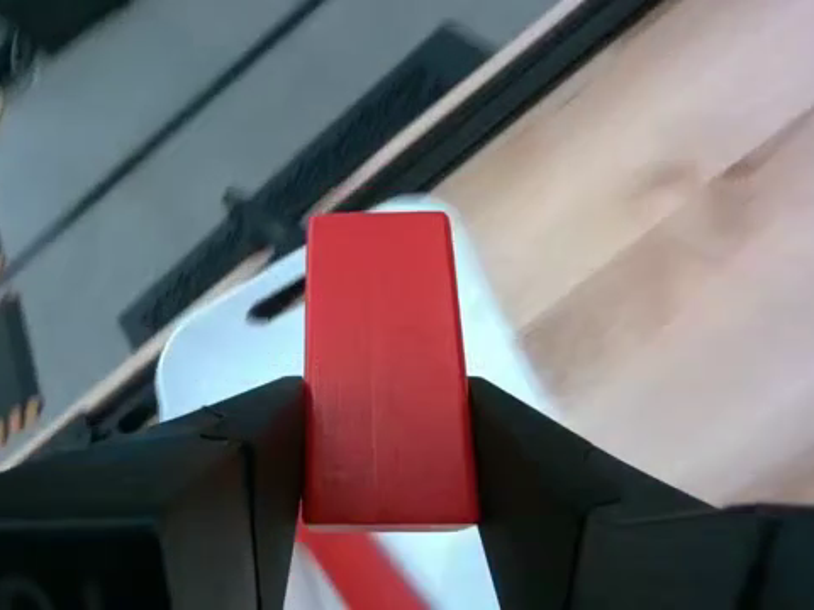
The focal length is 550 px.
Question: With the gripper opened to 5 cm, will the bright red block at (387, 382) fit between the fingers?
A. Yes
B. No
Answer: A

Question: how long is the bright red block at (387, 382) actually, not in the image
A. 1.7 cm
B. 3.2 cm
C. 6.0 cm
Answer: C

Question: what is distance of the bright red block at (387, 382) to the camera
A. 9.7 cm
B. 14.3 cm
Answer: A

